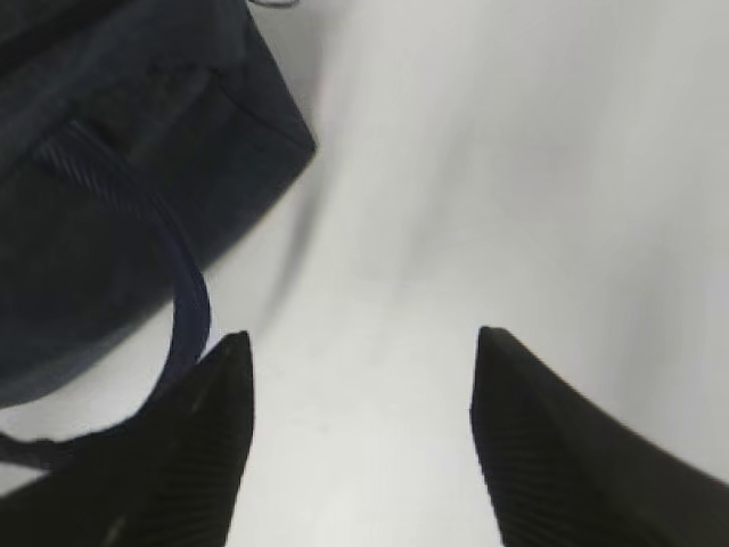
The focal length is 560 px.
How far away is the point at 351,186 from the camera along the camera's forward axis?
357 mm

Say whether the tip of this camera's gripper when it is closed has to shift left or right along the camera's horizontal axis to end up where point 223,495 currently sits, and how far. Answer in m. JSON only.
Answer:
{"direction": "left", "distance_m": 0.024}

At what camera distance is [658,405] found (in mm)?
324

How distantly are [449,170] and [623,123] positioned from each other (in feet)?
0.352

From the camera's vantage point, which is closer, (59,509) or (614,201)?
(59,509)

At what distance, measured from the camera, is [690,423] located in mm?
321

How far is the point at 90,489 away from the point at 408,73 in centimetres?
33.1

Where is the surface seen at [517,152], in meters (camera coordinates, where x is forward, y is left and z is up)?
(0.346, -0.093, 0.062)

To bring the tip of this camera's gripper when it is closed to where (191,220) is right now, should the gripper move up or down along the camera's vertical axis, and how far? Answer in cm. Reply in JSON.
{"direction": "up", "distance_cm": 4.3}

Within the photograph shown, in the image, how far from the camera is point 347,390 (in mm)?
345

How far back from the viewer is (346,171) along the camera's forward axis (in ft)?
1.174

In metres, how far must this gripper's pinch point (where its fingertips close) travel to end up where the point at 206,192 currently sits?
0.221

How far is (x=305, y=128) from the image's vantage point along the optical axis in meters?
0.349

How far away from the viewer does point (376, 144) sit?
0.357 meters

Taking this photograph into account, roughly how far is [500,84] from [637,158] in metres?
0.093

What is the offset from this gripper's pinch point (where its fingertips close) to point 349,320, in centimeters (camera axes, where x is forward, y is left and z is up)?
(22.8, 1.0, -1.7)

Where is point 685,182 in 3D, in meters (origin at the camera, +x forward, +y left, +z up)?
(0.334, -0.188, 0.041)

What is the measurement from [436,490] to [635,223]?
0.197m

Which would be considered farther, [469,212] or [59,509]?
[469,212]

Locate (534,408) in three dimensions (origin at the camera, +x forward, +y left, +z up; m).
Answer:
(0.087, -0.026, -0.024)

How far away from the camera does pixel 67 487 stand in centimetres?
6.7

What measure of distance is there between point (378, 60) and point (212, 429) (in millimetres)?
312

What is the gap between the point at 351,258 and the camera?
35.2 centimetres

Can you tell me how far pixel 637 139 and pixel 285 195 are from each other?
0.219 m

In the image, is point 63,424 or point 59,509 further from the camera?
point 63,424
